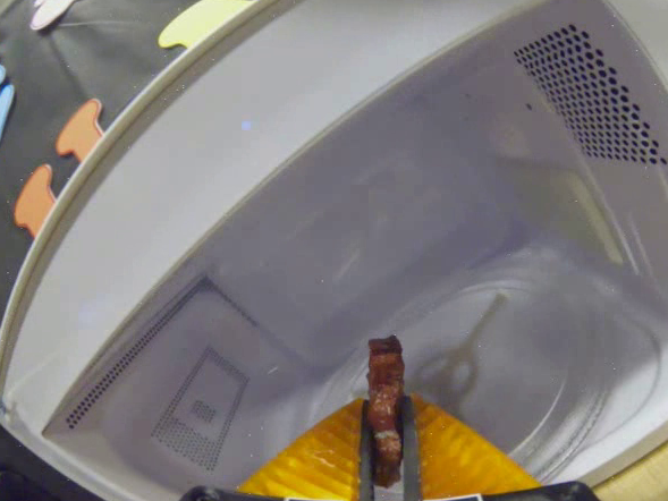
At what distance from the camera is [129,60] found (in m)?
0.450

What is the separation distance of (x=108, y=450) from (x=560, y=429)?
0.243 metres

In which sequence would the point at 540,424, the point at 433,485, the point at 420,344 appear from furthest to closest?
the point at 420,344, the point at 540,424, the point at 433,485

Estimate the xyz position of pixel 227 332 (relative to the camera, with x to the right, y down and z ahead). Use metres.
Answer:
(-0.104, 0.089, 0.333)

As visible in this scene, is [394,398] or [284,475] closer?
[284,475]

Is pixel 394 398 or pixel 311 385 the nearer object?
pixel 394 398

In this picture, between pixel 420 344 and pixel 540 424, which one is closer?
pixel 540 424

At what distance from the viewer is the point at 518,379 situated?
18.9 centimetres

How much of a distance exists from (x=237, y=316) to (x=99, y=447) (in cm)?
22.1

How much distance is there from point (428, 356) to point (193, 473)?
204 millimetres

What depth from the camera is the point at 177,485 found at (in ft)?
0.526

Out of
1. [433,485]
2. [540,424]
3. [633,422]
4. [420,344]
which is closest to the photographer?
[433,485]

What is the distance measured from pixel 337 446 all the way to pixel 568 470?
118mm

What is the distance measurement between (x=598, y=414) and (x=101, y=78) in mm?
752

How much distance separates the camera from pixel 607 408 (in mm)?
127

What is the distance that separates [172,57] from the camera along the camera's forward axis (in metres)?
0.460

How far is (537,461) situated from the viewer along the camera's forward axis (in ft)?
0.429

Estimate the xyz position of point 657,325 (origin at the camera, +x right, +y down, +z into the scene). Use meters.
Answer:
(0.173, 0.046, 0.134)

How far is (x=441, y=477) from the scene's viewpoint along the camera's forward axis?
0.077 meters

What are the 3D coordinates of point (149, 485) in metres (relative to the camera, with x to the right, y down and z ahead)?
(-0.109, 0.146, 0.142)

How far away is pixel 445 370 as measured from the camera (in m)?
0.245

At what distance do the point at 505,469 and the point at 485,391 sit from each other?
13.9 cm

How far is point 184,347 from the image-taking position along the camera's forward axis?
0.912 ft
